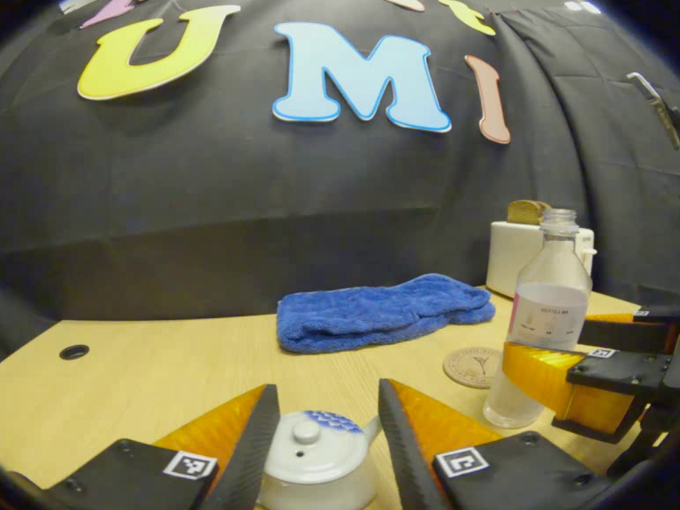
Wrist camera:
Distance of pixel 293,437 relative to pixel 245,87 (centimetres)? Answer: 57
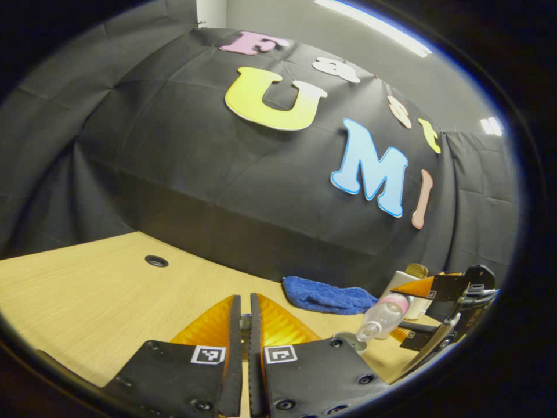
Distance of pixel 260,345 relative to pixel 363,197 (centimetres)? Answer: 65
